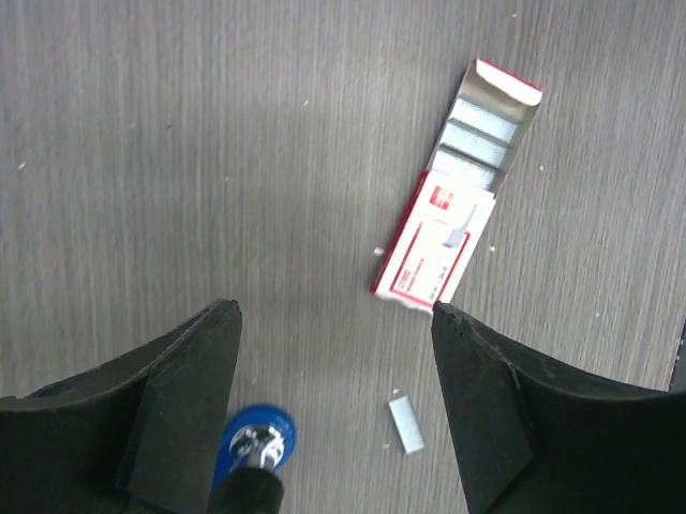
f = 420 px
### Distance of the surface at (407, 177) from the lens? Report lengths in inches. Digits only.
8.4

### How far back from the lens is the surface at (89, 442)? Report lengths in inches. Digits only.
2.4

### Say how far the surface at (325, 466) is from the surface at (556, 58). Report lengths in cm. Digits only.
25.1

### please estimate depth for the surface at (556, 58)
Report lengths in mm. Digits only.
211

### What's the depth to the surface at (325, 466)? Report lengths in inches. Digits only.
9.4

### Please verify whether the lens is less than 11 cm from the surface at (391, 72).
Nope.

